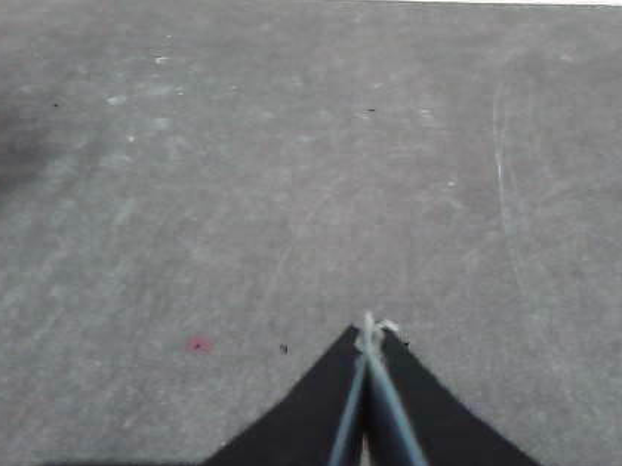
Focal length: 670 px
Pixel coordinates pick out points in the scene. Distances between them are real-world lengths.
What's the as-the-crow-flies distance from point 18,280 to point 193,196?
About 10.1 cm, straight-line.
quick check: point 553,159 or point 308,34 closer to cam?
It's point 553,159.
Where along the depth axis is point 193,196, counting from the camera?
Depth: 38.7 cm.
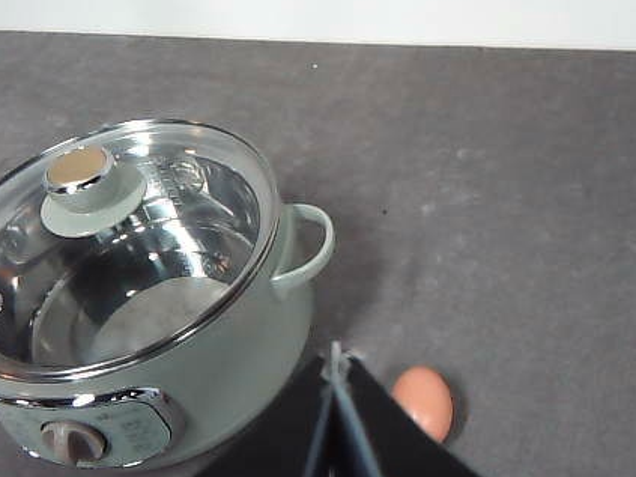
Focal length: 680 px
What's the as-the-crow-flies distance from point 427,78 to point 450,345?
About 35.4 cm, straight-line.
quick check: point 427,78 or point 211,471 closer to cam?
It's point 211,471.
Where along the depth axis is point 405,449, counting from the camera?
Depth: 9.2 cm.
